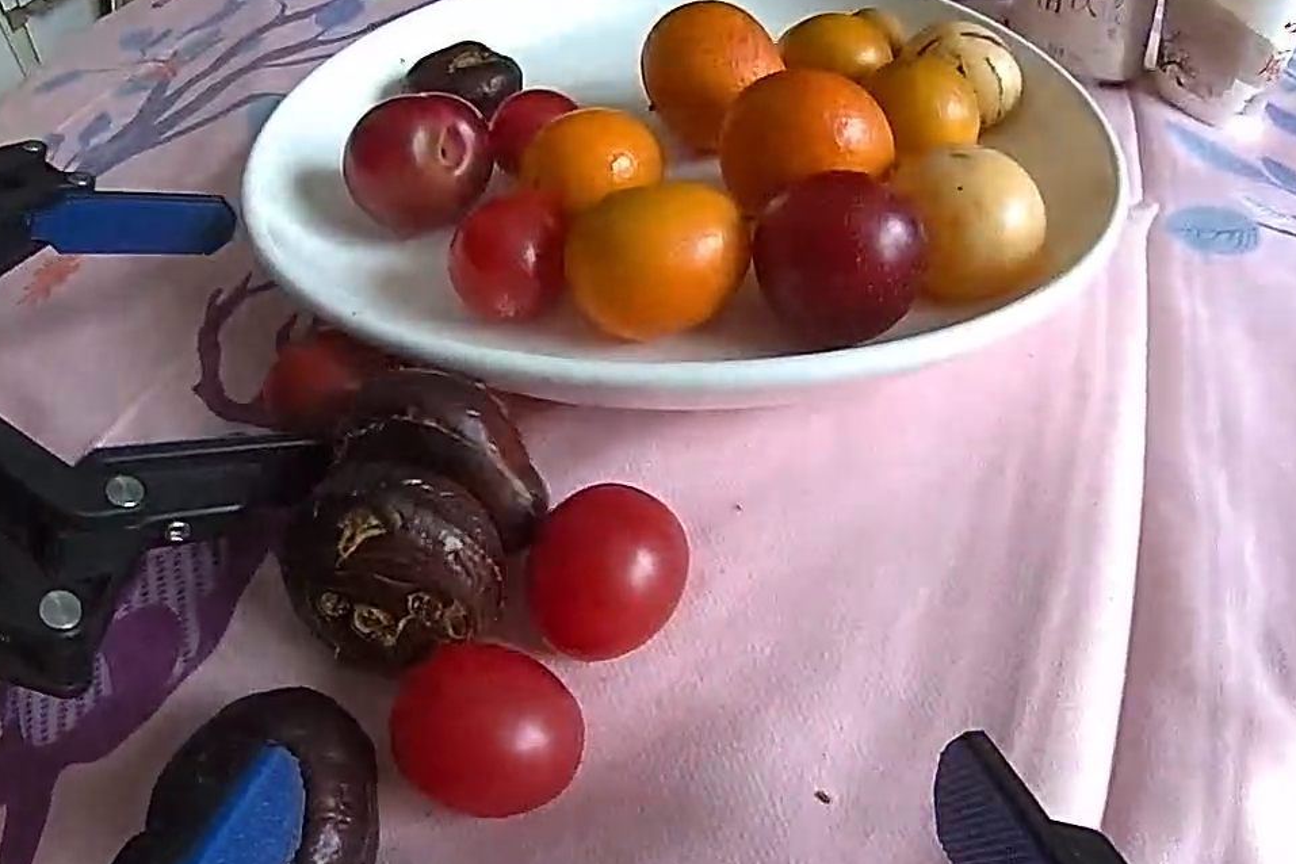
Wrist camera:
(1) Hit the pink patterned cloth at (1266, 553) from its right side, as seen in the image: would it move toward the picture's middle?
Solution: yes
(2) Suppose the image is mirrored across its horizontal midline. Is the pink patterned cloth at (1266, 553) then left or right of centre?
Solution: right
